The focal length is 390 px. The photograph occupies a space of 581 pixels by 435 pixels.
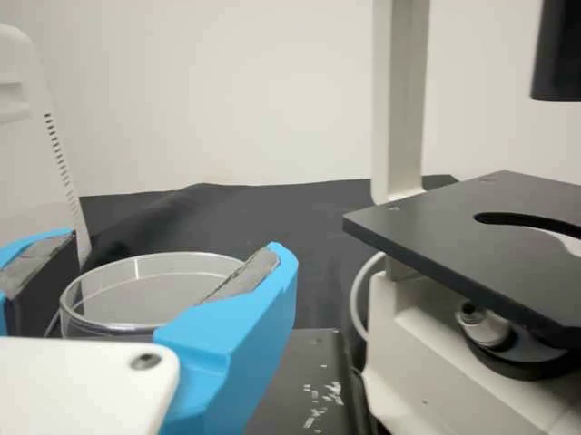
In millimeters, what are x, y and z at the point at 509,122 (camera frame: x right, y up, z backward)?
(470, 202, -842)

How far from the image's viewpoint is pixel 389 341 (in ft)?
1.034

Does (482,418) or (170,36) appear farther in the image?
(170,36)

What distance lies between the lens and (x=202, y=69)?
88.3 cm

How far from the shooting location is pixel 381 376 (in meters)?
0.335

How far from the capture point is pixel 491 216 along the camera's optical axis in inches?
10.33

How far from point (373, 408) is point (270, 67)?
0.735 meters

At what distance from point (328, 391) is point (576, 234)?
17.2 centimetres

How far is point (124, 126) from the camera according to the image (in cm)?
95.0

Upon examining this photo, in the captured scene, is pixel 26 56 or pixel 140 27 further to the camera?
pixel 140 27

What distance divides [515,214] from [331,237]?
388 millimetres

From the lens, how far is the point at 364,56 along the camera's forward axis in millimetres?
844

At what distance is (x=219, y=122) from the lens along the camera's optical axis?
0.925 m

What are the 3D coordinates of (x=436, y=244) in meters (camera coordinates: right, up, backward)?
(0.086, -0.015, -0.229)

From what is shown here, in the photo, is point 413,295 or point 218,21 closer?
point 413,295

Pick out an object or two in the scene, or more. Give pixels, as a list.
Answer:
- petri dish [136,289]

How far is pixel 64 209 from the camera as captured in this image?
55.0 centimetres

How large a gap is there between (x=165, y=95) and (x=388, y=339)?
2.605 ft
